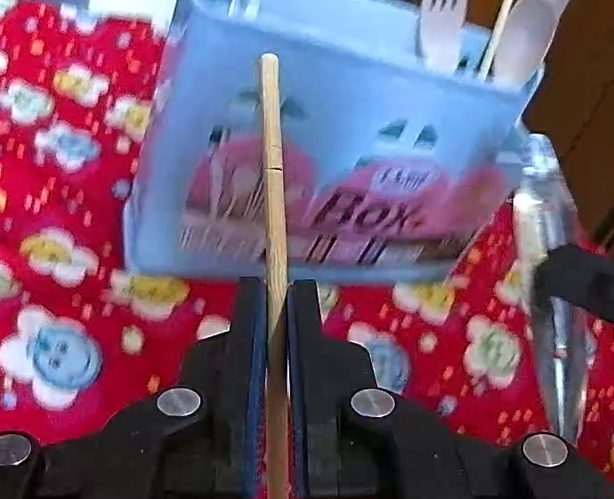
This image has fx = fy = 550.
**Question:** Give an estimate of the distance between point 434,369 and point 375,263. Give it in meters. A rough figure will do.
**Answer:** Around 0.06 meters, point to point.

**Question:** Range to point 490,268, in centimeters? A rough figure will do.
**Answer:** It's 36 centimeters away.

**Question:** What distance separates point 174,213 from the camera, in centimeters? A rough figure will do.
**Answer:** It's roughly 23 centimeters from the lens.

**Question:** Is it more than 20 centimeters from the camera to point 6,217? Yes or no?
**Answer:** Yes.

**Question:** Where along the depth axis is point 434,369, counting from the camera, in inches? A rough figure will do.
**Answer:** It's roughly 11 inches from the lens.

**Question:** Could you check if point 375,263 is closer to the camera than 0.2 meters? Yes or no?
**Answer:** No.

